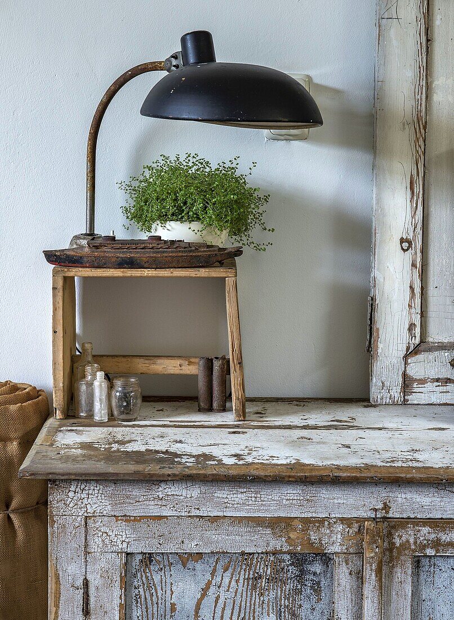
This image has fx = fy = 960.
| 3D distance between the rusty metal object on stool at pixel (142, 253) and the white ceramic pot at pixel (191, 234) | 0.11 meters |
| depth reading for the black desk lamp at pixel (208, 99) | 1.60 meters |
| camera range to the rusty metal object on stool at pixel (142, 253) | 1.79 meters |
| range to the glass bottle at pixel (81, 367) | 1.90 meters |
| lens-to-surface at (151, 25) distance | 1.95 meters |
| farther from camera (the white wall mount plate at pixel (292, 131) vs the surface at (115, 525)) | the white wall mount plate at pixel (292, 131) |
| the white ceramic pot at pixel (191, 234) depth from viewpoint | 1.84 meters |
